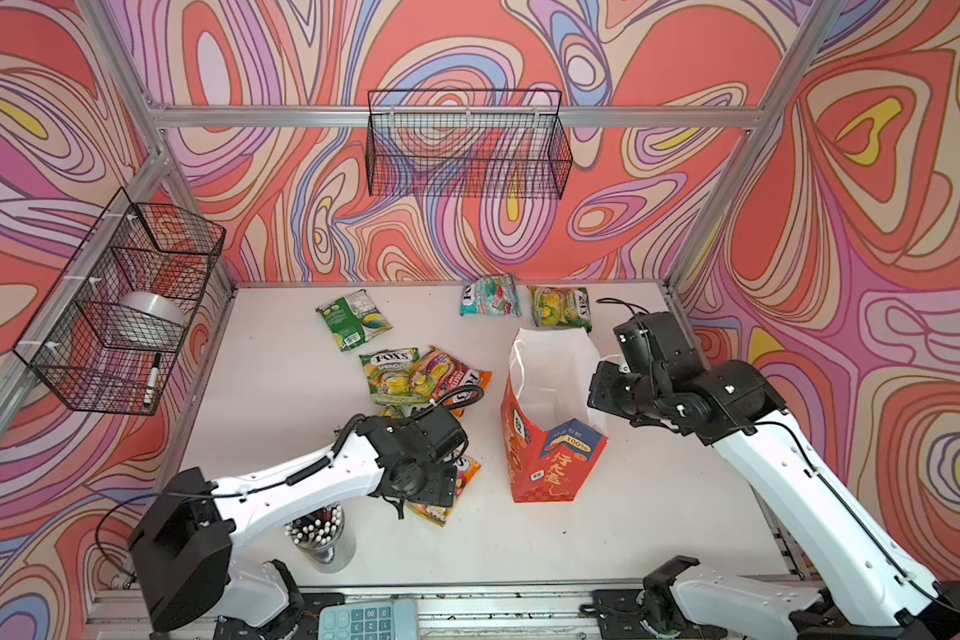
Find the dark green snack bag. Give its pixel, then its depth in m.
(352, 319), 1.133 m
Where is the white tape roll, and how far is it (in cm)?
(155, 305), 75.1 cm
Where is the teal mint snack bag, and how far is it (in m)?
(487, 296), 1.169 m
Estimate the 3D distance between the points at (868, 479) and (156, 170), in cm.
133.6
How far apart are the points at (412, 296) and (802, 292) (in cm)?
80.9
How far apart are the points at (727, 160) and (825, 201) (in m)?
0.268
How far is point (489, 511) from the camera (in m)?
0.865
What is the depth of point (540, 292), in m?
1.181
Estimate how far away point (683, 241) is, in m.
1.197
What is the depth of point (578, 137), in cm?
99.6
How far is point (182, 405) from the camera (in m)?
1.050
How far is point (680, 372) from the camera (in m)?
0.520
